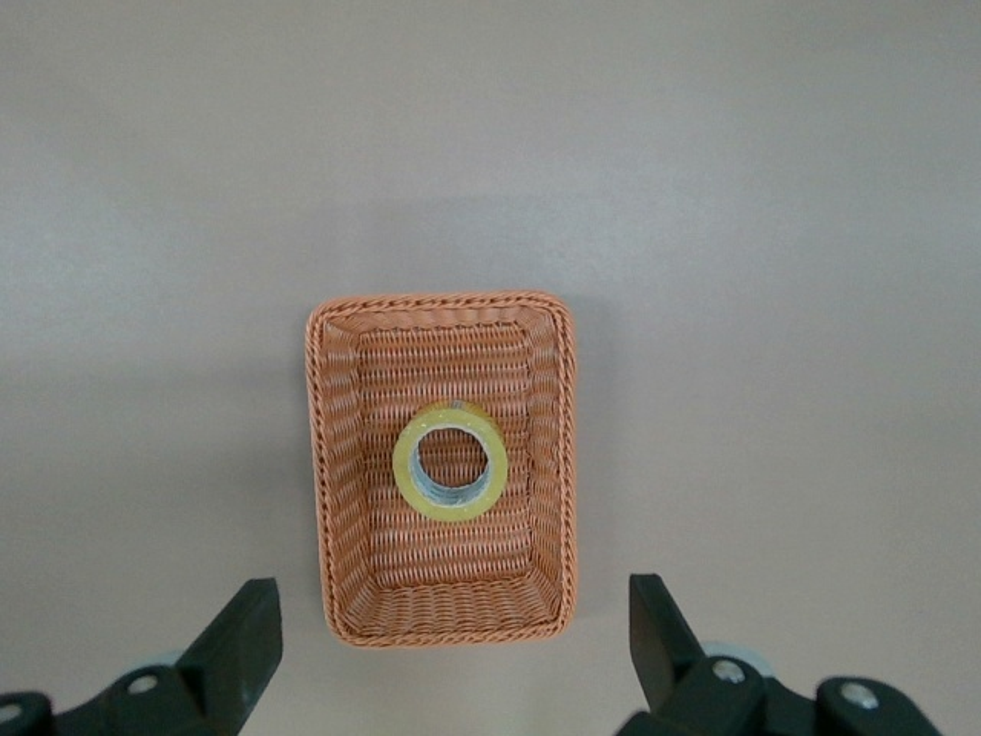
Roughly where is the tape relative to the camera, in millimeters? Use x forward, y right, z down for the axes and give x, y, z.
[578, -78, 103]

